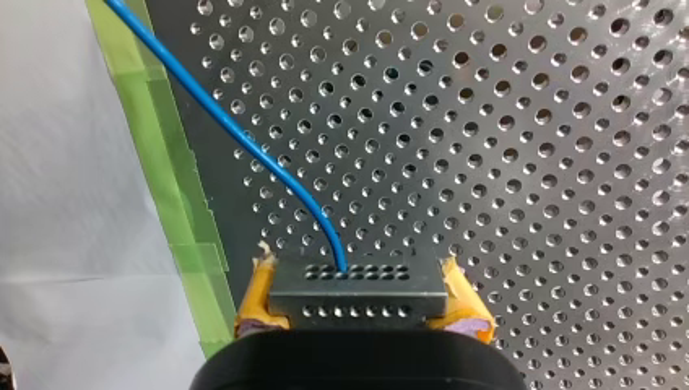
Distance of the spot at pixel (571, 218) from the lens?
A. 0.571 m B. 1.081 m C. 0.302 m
C
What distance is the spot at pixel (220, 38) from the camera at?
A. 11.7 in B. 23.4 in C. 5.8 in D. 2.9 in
A
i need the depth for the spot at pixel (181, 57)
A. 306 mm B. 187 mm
A
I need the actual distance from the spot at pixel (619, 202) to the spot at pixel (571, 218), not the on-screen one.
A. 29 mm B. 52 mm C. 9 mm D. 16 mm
A
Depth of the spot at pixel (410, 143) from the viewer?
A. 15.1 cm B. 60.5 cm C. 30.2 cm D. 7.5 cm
C
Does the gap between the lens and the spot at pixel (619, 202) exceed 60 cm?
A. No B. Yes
A
